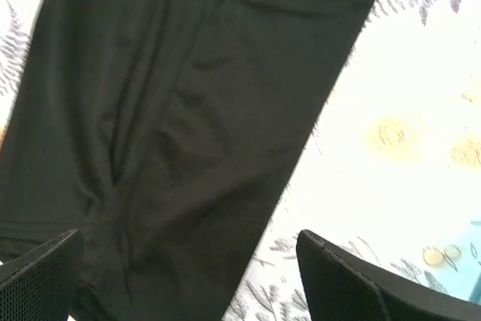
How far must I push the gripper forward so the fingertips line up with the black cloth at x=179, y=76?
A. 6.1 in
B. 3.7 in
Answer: A
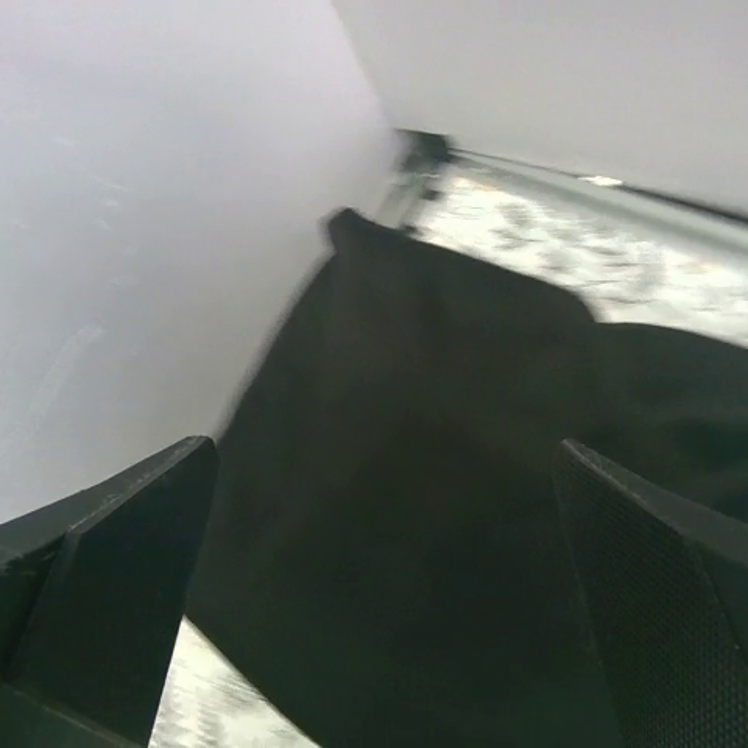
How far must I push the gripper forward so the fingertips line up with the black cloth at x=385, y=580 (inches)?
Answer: 0.9 in
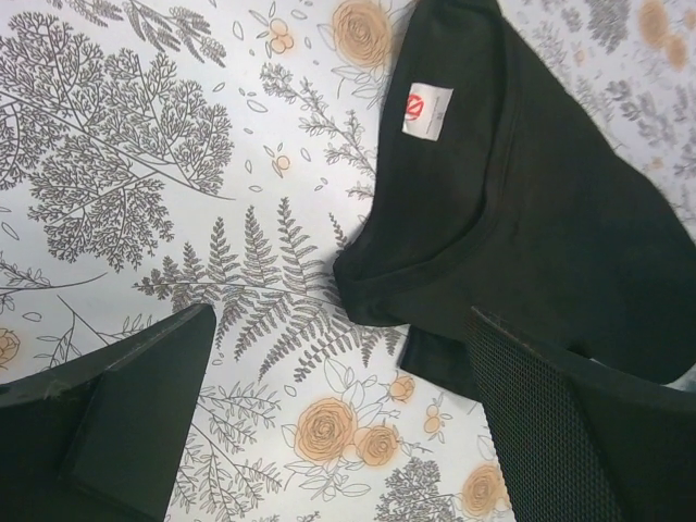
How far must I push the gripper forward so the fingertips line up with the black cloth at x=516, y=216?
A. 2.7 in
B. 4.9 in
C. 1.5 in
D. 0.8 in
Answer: B
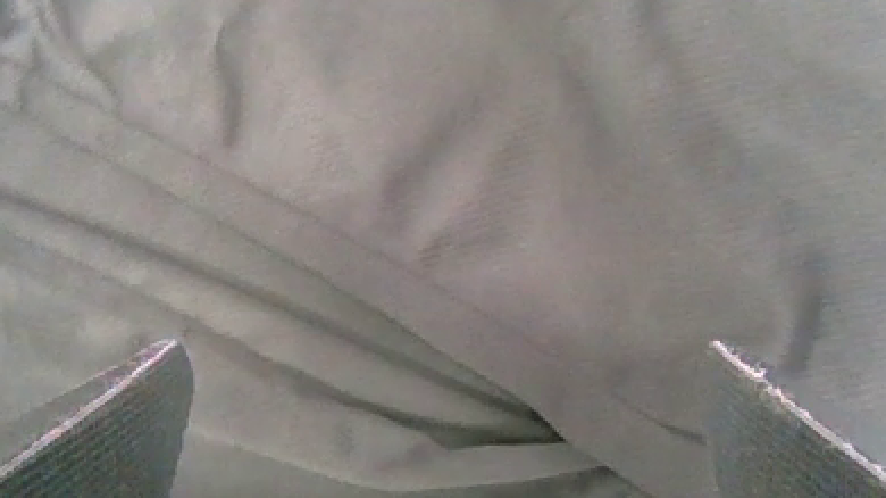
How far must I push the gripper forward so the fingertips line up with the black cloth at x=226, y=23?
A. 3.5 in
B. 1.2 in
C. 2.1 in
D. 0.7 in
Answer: A
